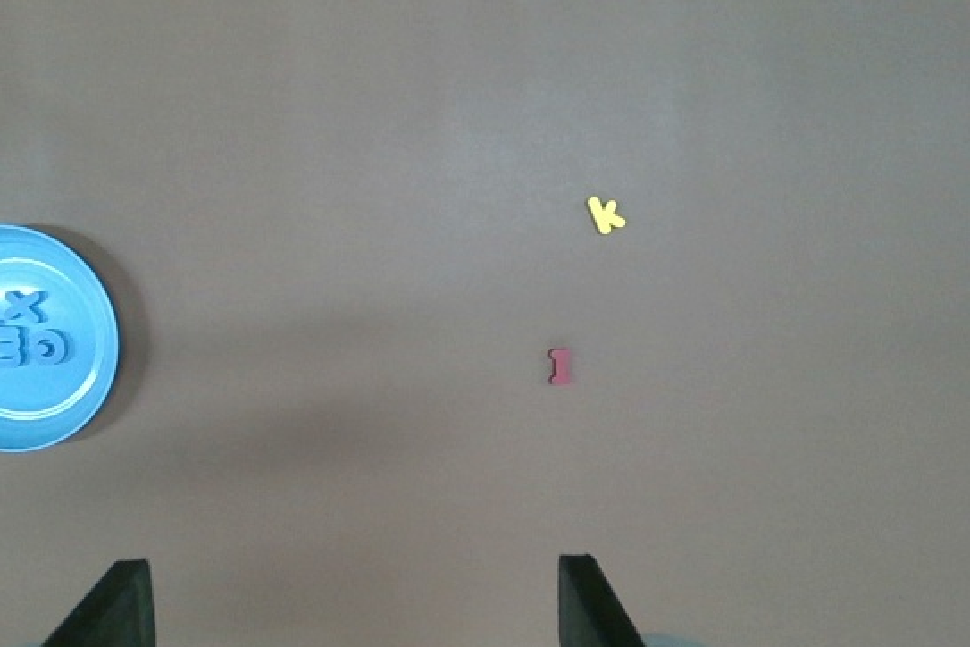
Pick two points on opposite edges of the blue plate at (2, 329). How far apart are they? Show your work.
Real span ≈ 19.7 cm
Edge pixels: (4, 226), (4, 451)
Span in pixels = 451 − 226 = 225 px
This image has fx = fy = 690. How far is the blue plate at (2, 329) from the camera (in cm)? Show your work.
Depth = focal length × real span / span in pixels = 690 × 19.7 / 225 = 60.4 cm
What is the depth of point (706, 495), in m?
0.615
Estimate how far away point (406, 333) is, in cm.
60.7
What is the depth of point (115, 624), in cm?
12.9
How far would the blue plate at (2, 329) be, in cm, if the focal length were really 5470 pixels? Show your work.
Depth = focal length × real span / span in pixels = 5470 × 19.7 / 225 = 478.9 cm
